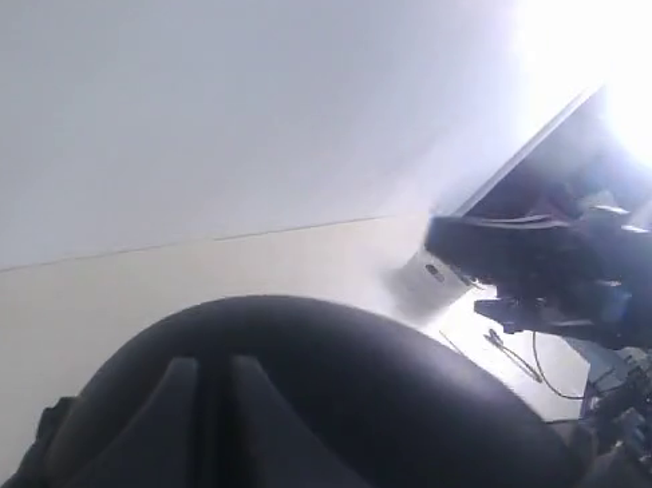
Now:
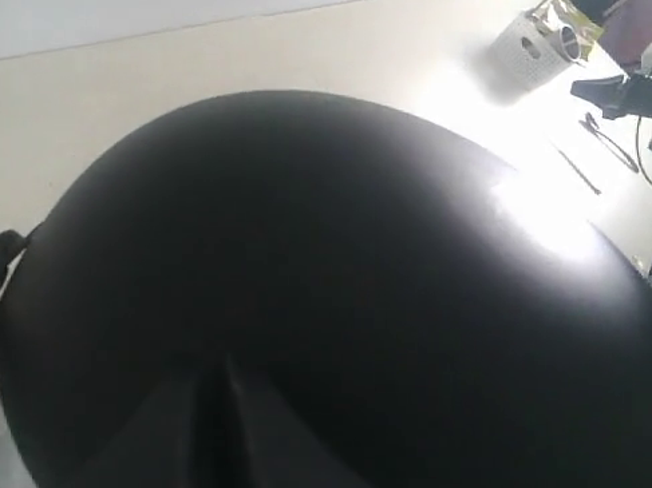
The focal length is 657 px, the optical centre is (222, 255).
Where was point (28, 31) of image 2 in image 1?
[26, 247]
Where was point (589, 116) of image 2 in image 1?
[492, 332]
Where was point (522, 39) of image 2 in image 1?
[427, 266]
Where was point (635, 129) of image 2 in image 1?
[532, 343]
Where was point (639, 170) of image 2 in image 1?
[542, 380]
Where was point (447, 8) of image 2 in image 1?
[363, 239]
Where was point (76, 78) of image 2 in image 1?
[62, 287]
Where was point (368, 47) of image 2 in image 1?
[303, 268]
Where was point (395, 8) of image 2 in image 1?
[321, 238]
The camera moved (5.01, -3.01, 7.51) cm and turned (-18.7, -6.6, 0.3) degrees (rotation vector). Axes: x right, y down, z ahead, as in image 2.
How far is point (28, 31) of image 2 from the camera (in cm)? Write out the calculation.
Same point in image 1: (26, 247)
Lens distortion: small
Without the rotation = (26, 247) rotated by (18.7, 6.6, -0.3) degrees = (97, 28)
Parallax in x = 97 - 28 = 69 px
Pixels from centre = 97 - 222 = -125 px
Depth = (focal length * move right - pixels from centre * move ahead) / parallax = (657 * 5.01 - (-125) * 7.51) / 69 = (3291.57 - (-938.75)) / 69 = 4230.32 / 69 = 61.3 cm
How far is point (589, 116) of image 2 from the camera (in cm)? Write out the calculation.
Same point in image 1: (492, 332)
Lens distortion: small
Without the rotation = (492, 332) rotated by (18.7, 6.6, -0.3) degrees = (591, 111)
Parallax in y = 111 - 116 = -5 px, too small to triangulate
Estimated depth ≈ 131.8 cm
